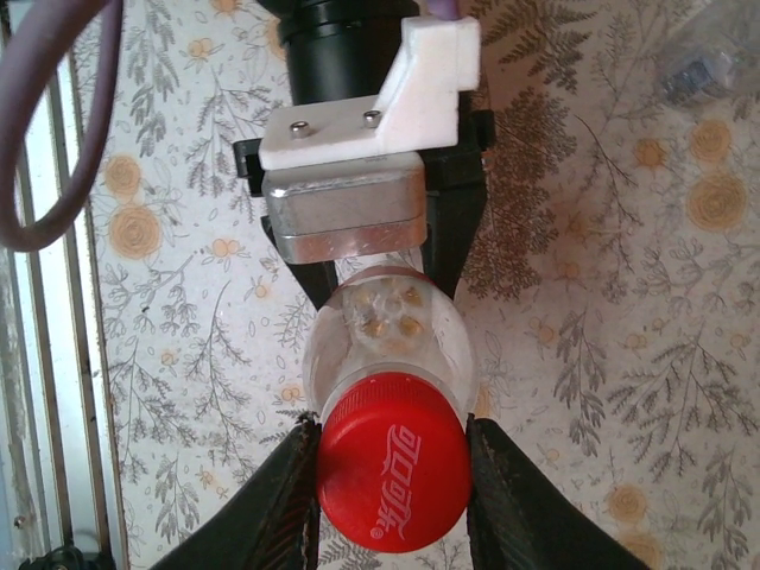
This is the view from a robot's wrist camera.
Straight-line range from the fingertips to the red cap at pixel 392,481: 1.0 centimeters.
